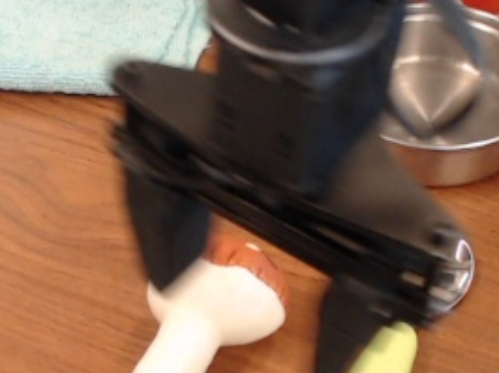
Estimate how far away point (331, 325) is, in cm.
29.1
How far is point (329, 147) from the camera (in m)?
0.274
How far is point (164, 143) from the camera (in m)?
0.303
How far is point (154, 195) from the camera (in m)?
0.303
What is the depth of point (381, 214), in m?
0.271
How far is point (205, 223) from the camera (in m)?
0.339
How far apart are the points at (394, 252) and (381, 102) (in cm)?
4.1
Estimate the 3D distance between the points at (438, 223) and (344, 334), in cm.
4.0
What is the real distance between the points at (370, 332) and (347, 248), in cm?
2.2
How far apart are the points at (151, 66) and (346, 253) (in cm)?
7.3
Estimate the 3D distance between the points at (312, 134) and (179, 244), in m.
0.081
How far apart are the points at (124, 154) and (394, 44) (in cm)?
7.7
